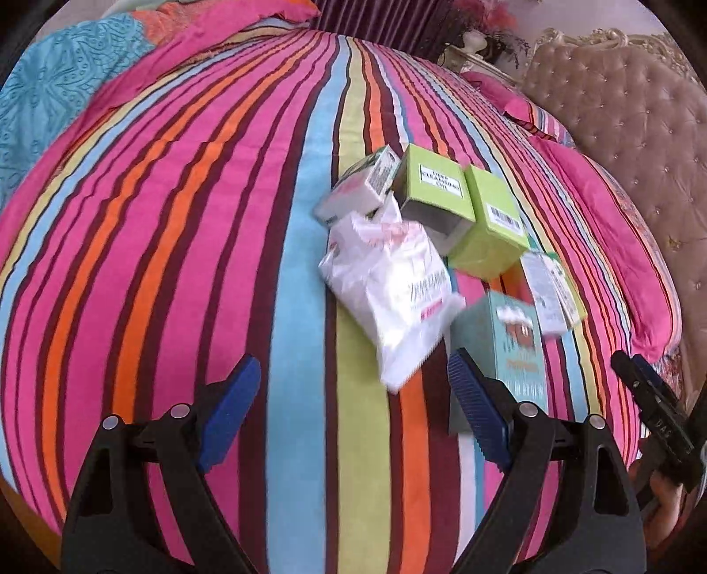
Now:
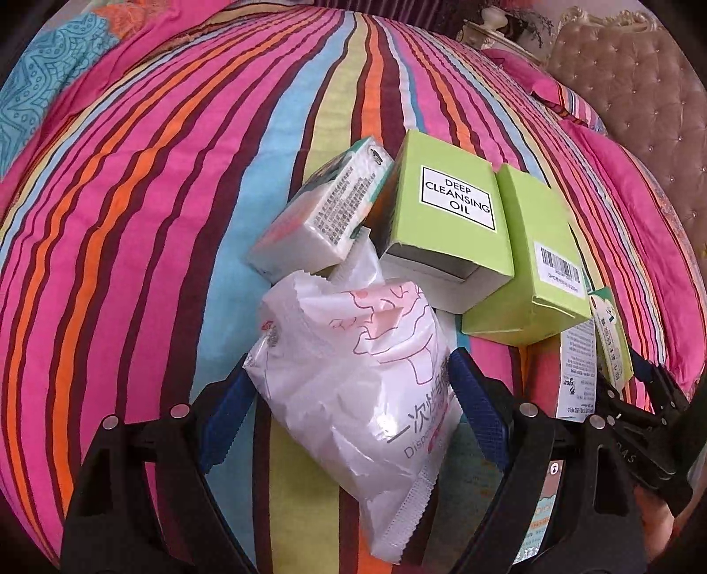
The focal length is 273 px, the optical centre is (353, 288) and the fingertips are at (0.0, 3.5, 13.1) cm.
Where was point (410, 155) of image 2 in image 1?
[412, 157]
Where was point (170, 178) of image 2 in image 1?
[240, 162]
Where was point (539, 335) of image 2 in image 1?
[498, 267]
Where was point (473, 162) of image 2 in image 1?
[449, 164]
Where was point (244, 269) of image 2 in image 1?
[310, 220]
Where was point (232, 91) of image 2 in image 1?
[271, 106]
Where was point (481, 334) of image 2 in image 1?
[461, 267]
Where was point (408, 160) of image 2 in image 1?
[411, 159]
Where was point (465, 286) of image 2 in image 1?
[448, 238]
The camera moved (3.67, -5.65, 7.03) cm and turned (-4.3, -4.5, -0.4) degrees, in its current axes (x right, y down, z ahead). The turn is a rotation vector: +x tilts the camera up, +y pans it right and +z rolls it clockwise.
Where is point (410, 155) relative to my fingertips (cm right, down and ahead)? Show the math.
Same point in image 1: (412, 157)
Lens distortion: too large to triangulate
Estimated depth ≈ 11.7 cm
Right of the camera ≈ 2.7 cm
Down from the camera ≈ -6.3 cm
Offset = (right, down, depth) - fingertips = (2.7, -6.3, 11.7) - (0.0, 3.5, 13.1) = (2.7, -9.8, -1.4) cm
Between the fingers? no
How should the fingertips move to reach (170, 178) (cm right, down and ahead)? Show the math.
Same point in image 1: (240, 162)
Lens distortion: too large to triangulate
Estimated depth ≈ 13.9 cm
Right of the camera ≈ -12.0 cm
Down from the camera ≈ -7.2 cm
Offset = (right, down, depth) - fingertips = (-12.0, -7.2, 13.9) - (0.0, 3.5, 13.1) = (-12.0, -10.7, 0.8) cm
Between the fingers? no
